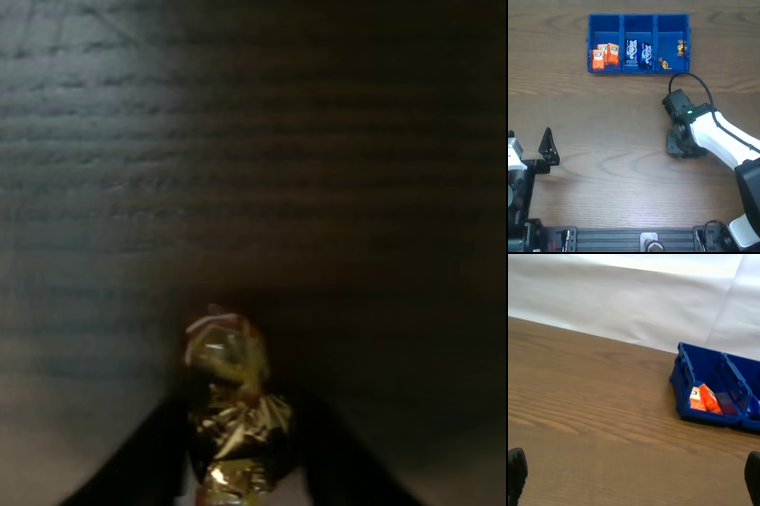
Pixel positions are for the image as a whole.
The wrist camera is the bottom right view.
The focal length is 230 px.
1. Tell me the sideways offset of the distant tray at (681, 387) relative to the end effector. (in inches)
Right: 2.8 inches
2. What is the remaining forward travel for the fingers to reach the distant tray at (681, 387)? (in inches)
Approx. 11.5 inches
